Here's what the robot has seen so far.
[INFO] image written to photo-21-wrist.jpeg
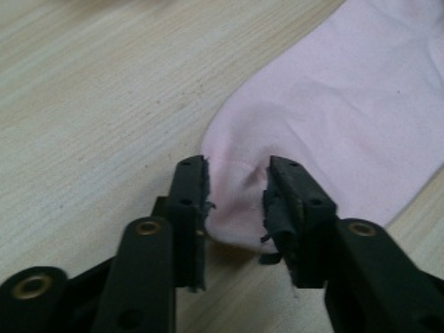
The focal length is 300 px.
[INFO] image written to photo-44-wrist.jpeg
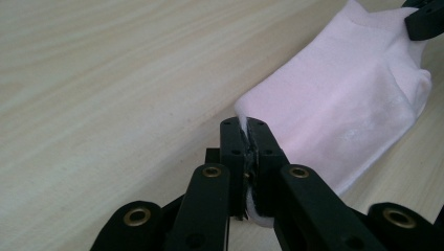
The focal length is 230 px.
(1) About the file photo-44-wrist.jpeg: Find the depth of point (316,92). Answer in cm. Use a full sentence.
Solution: Point (316,92) lies at roughly 12.8 centimetres from the camera.
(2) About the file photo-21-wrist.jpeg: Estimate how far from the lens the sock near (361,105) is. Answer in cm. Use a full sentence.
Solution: The range from the camera to the sock near (361,105) is 11.8 centimetres.
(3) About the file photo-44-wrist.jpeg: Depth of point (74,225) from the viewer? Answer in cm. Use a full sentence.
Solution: Point (74,225) is at a depth of 11.7 centimetres.
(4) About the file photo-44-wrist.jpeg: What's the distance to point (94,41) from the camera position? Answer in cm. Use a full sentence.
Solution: The camera depth at point (94,41) is 17.3 centimetres.
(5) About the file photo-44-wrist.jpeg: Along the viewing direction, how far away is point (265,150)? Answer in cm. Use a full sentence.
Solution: The camera is separated from point (265,150) by 8.1 centimetres.
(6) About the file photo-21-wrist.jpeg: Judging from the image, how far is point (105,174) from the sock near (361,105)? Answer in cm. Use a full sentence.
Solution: The distance separating point (105,174) and the sock near (361,105) is roughly 10.2 centimetres.
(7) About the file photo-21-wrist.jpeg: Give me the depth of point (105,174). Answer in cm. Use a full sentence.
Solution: Point (105,174) sits 11.4 centimetres from the camera.
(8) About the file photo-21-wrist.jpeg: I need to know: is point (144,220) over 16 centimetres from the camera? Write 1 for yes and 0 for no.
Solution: 0
